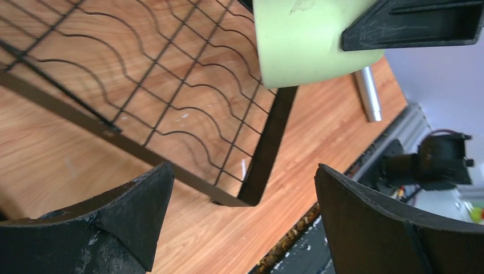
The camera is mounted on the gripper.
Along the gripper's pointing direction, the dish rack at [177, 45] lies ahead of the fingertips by 22.0 centimetres.
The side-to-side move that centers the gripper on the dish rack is 9.1 centimetres to the left.
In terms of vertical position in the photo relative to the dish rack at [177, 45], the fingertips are further down.
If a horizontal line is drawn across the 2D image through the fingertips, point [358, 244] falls below it.
